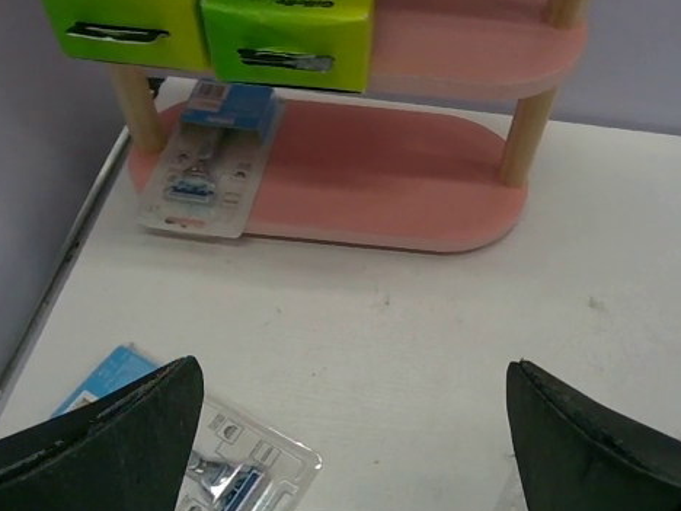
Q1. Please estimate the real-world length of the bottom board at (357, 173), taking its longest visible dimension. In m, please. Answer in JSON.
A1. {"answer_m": 0.253}

